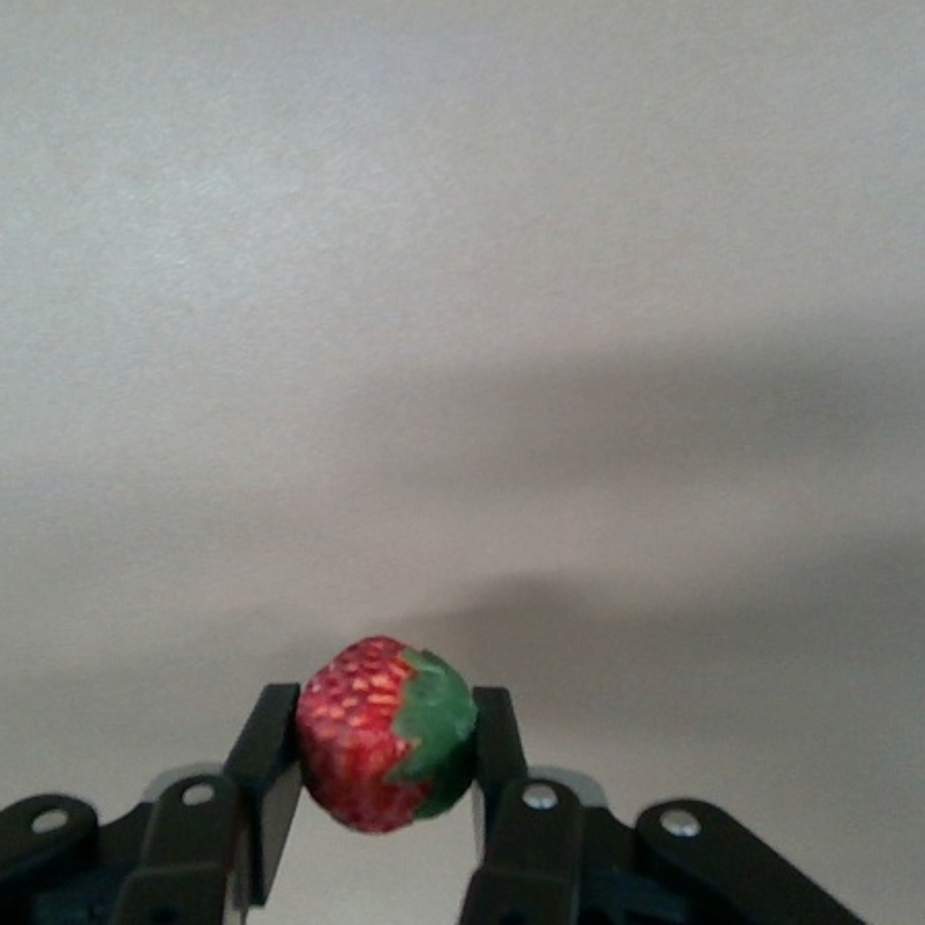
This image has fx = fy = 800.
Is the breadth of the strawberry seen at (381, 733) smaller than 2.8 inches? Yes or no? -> Yes.
